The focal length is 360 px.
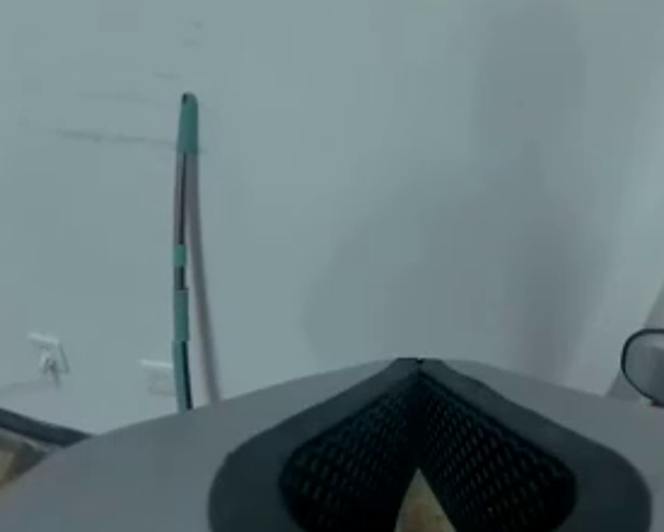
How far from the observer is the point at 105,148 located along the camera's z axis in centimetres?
58.1

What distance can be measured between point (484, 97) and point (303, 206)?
380mm

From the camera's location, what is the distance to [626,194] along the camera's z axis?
0.672m

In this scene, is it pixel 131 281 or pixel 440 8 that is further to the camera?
pixel 131 281

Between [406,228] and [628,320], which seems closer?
[406,228]

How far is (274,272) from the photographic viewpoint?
0.702 meters

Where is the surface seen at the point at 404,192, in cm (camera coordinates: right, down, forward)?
(12.8, -13.1, 63.7)

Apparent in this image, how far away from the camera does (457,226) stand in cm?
67.7

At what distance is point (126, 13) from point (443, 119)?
562mm

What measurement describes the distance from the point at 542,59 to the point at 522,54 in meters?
0.045

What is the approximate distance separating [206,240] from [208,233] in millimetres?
15

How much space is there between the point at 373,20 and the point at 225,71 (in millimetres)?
252

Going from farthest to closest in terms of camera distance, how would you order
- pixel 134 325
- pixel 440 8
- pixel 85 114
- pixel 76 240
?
pixel 134 325, pixel 76 240, pixel 85 114, pixel 440 8

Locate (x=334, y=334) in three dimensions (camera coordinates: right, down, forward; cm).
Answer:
(0.3, 14.4, 77.8)

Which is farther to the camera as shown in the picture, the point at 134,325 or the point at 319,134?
the point at 134,325

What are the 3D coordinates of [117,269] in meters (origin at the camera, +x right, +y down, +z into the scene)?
(-0.413, 0.019, 0.688)

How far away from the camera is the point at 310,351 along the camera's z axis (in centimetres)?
79.7

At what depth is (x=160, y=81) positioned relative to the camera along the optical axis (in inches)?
20.99

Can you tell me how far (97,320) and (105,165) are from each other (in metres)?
0.329

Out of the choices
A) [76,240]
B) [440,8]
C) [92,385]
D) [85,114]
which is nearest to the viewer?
[440,8]

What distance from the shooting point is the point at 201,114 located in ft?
1.844

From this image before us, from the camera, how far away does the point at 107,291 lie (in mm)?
709

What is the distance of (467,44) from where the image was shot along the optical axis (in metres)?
0.509
